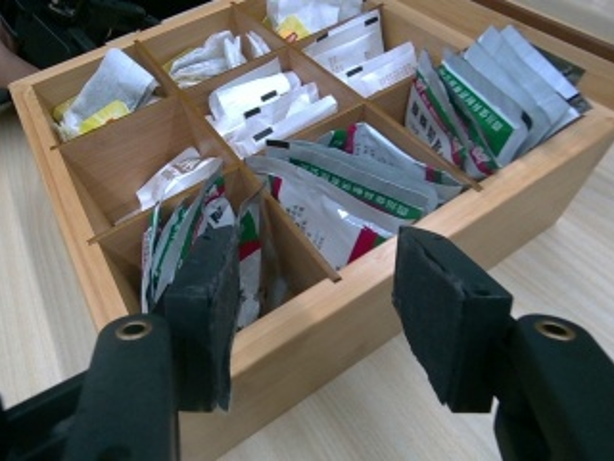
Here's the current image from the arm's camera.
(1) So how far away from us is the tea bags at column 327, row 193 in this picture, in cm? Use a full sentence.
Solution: The camera sees the tea bags at column 327, row 193 at a depth of 17.5 centimetres.
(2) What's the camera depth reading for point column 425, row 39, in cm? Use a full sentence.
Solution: Seen from the camera, point column 425, row 39 lies at a depth of 24.6 centimetres.
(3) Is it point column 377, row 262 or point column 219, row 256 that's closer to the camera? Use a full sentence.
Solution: Of the two, point column 377, row 262 and point column 219, row 256, the one nearest the camera is point column 219, row 256.
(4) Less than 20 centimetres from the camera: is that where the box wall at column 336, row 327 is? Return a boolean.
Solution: true
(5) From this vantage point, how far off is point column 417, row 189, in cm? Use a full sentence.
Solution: The range from the camera to point column 417, row 189 is 16.8 centimetres.
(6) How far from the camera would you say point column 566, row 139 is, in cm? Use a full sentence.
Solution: The distance from the camera to point column 566, row 139 is 18.2 centimetres.
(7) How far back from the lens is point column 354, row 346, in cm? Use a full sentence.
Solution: Point column 354, row 346 appears at a camera distance of 18.1 centimetres.
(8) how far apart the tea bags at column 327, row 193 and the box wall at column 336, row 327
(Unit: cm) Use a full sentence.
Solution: From the tea bags at column 327, row 193 to the box wall at column 336, row 327 it is 5.6 centimetres.
